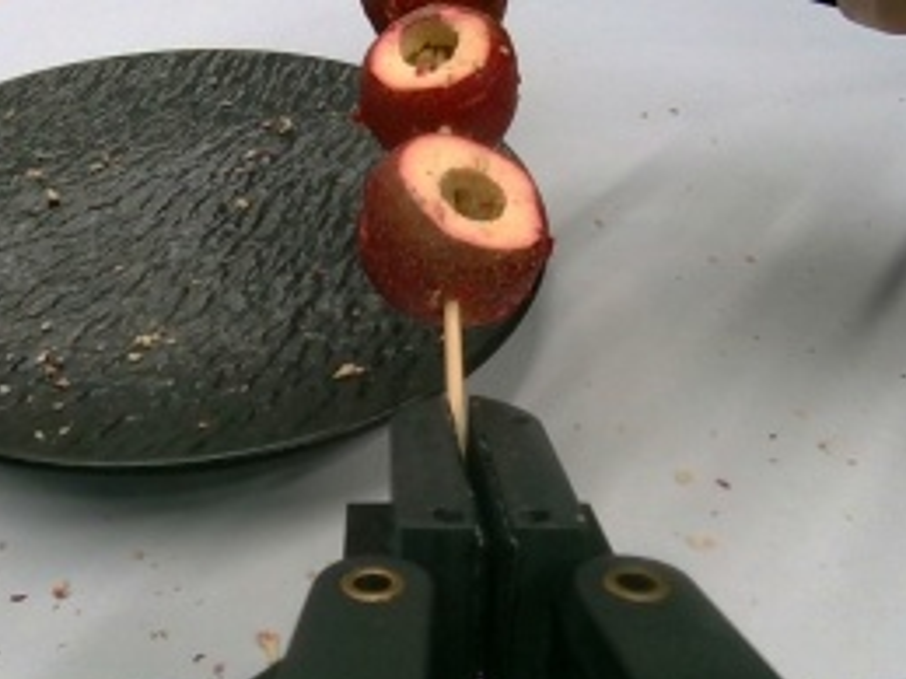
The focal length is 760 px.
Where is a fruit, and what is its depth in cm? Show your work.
Pixel: (456, 236)
Opposite edges: (362, 229), (547, 229)
Apparent size = 547 − 362 = 185 px
Physical size ≈ 2.4 cm
Depth = focal length × physical size ÷ apparent size = 760 × 2.4 ÷ 185 = 9.9 cm
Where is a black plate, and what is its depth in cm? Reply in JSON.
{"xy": [89, 306], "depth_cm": 20.7}
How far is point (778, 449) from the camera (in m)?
0.196
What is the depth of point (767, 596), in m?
0.166
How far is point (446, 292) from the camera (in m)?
0.099
